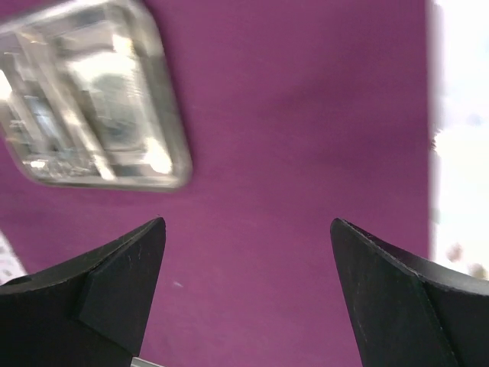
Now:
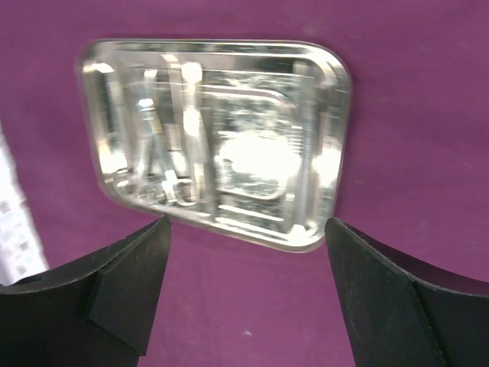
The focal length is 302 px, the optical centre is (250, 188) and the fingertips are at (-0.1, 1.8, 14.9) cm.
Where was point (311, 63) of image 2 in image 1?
[115, 4]
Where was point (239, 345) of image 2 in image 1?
[174, 298]
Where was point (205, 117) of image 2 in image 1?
[71, 82]
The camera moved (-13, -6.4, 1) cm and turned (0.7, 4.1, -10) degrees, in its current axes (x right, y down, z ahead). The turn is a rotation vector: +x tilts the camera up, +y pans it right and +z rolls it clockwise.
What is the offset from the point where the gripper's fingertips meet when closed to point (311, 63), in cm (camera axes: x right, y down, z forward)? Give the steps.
Match in image 1: (115, 4)
Lens distortion: small
Corrected for the turn = (115, 4) rotated by (-0.7, -4.1, 10) degrees = (125, -20)
Disparity in x = 125 - 311 = -186 px
Pixels from centre = 125 - 250 = -125 px
Depth = (focal length * move right - pixels from centre * move ahead) / disparity = (302 * (-13) - (-125) * 1) / (-186) = (-3926 - (-125)) / (-186) = -3801 / (-186) = 20.4 cm
Right of the camera = (x - centre x) * depth / focal length = (311 - 250) * 20.4 / 302 = 4.1 cm
Down from the camera = (y - centre y) * depth / focal length = (63 - 188) * 20.4 / 302 = -8.4 cm
Offset = (right, down, depth) - fingertips = (4.1, -8.4, 20.4) - (-0.1, 1.8, 14.9) = (4.2, -10.2, 5.5) cm
Between the fingers? no
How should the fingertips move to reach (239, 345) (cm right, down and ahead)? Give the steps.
Match in image 1: (174, 298)
Lens distortion: small
Corrected for the turn = (174, 298) rotated by (-0.7, -4.1, 10) degrees = (131, 288)
Disparity in x = 131 - 239 = -108 px
Pixels from centre = 131 - 250 = -119 px
Depth = (focal length * move right - pixels from centre * move ahead) / disparity = (302 * (-13) - (-119) * 1) / (-108) = (-3926 - (-119)) / (-108) = -3807 / (-108) = 35.2 cm
Right of the camera = (x - centre x) * depth / focal length = (239 - 250) * 35.2 / 302 = -1.3 cm
Down from the camera = (y - centre y) * depth / focal length = (345 - 188) * 35.2 / 302 = 18.3 cm
Offset = (right, down, depth) - fingertips = (-1.3, 18.3, 35.2) - (-0.1, 1.8, 14.9) = (-1.2, 16.5, 20.3) cm
Between the fingers? no
